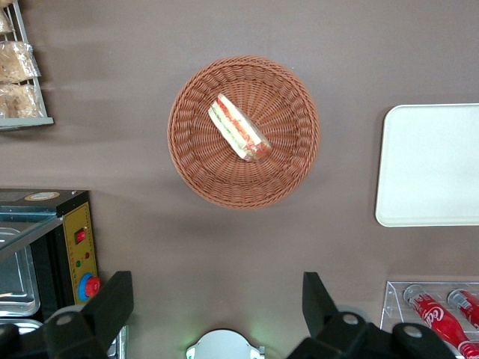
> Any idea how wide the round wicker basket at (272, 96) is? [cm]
roughly 29.0 cm
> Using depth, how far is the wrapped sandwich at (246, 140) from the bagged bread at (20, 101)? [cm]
roughly 46.3 cm
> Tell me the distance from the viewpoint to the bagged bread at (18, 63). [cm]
roughly 55.3 cm
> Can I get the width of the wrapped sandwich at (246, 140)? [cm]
roughly 5.4 cm
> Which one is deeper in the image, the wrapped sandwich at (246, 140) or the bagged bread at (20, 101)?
the bagged bread
